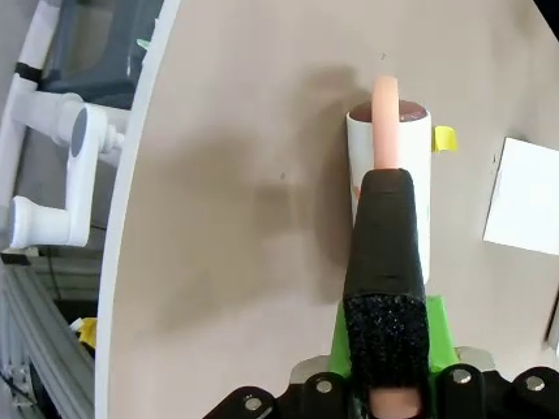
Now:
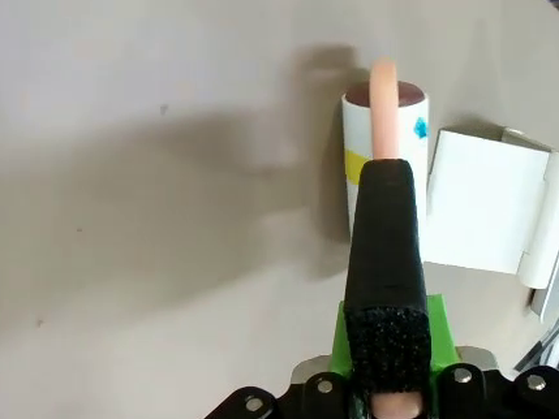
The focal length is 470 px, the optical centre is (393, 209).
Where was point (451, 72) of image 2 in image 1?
[513, 96]
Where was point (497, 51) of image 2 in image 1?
[538, 89]
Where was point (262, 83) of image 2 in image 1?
[426, 64]
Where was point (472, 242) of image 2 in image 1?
[528, 228]
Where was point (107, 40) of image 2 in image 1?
[364, 3]
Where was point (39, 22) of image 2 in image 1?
out of view
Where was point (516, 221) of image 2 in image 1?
out of view
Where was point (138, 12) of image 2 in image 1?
out of view
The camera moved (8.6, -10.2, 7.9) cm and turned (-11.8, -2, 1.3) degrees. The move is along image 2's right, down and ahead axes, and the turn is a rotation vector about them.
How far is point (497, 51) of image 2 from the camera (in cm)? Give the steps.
Match in image 1: (538, 89)
Lens distortion: too large to triangulate
Estimated depth ~ 36.9 cm
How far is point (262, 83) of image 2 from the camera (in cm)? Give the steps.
Match in image 1: (426, 64)
Lens distortion: too large to triangulate
Estimated depth ~ 19.7 cm
